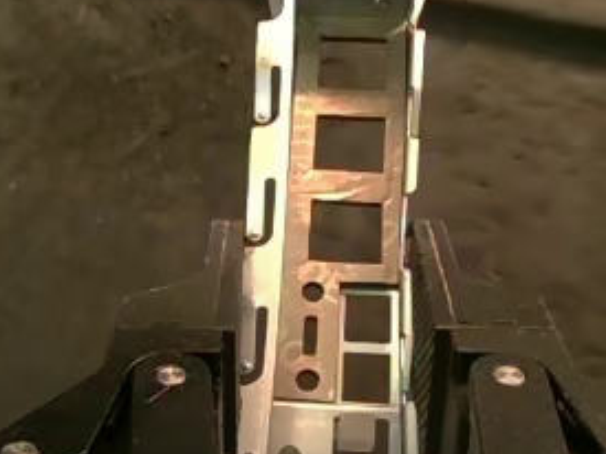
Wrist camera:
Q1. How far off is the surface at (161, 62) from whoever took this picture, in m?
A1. 0.331

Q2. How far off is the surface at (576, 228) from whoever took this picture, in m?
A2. 0.322

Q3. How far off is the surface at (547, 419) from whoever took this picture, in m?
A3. 0.103

